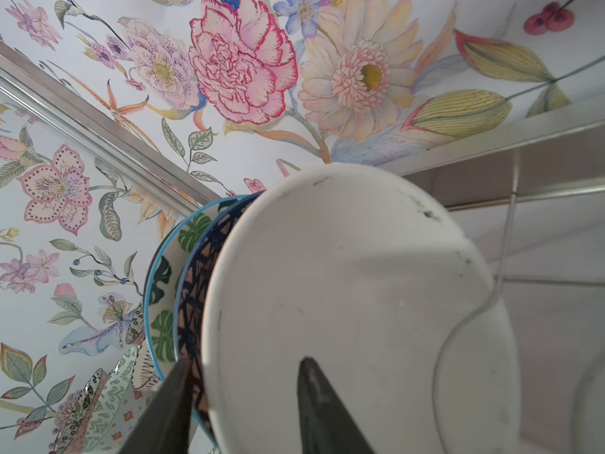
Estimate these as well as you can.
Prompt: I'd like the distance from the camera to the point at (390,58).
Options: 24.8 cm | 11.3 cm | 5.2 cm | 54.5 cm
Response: 24.8 cm

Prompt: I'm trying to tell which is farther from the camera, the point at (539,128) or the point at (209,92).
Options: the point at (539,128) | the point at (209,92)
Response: the point at (209,92)

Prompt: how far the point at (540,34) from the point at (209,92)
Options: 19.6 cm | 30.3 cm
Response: 30.3 cm

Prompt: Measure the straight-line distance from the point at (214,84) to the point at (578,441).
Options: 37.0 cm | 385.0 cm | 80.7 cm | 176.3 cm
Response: 37.0 cm

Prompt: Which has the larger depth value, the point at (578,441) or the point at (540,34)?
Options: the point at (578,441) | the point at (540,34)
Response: the point at (540,34)

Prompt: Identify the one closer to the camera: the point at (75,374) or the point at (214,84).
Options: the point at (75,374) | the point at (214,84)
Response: the point at (214,84)

